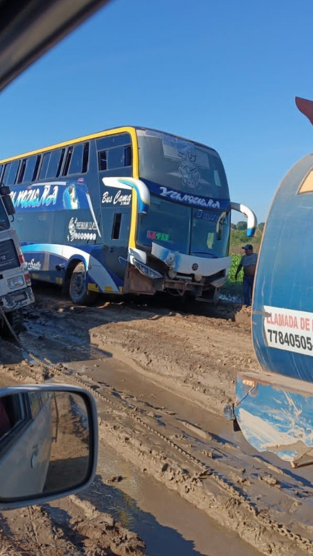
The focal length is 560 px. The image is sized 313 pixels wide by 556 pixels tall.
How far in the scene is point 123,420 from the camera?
618cm

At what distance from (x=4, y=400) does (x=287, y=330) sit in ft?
9.06

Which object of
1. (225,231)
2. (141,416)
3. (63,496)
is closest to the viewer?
(63,496)

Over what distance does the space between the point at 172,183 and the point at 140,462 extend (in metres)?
8.05

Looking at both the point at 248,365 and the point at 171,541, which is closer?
the point at 171,541

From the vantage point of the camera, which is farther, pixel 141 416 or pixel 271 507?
pixel 141 416

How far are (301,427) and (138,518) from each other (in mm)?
1402

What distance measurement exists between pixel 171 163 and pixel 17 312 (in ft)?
15.3

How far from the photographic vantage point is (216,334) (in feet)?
34.6

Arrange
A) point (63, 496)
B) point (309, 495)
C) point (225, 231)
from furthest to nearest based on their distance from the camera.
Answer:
point (225, 231)
point (309, 495)
point (63, 496)

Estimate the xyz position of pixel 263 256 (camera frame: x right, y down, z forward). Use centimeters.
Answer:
(80, -16, 422)

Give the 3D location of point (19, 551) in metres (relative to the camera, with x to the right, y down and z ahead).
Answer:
(-0.84, 1.69, 3.49)

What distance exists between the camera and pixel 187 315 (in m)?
12.6

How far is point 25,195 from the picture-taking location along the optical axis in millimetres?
16594

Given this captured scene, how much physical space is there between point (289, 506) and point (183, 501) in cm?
83

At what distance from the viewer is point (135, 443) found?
17.9 feet

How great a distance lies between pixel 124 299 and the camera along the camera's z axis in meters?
14.2

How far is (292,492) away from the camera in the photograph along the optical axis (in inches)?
181

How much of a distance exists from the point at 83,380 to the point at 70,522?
12.4ft

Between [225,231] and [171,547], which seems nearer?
[171,547]

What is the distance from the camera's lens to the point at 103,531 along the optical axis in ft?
12.8

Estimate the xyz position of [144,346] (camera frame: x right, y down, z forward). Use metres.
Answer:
(-0.20, 1.14, 9.38)

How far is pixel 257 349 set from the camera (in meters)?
4.38
